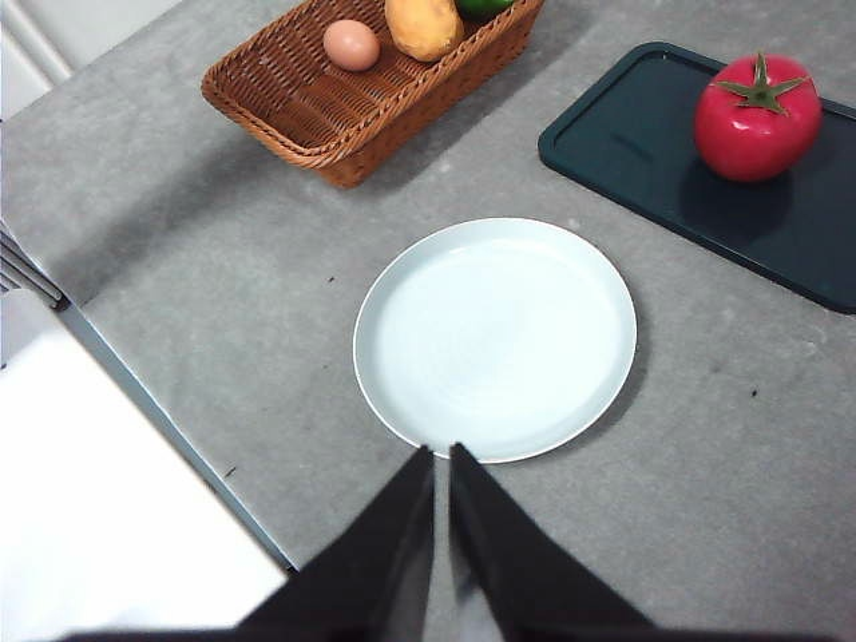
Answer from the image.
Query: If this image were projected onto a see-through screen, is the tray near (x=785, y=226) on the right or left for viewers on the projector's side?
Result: right
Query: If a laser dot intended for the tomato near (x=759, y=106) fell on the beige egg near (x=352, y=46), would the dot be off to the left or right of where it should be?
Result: left
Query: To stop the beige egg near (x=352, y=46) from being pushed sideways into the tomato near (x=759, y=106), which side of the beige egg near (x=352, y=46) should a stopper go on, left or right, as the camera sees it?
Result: right
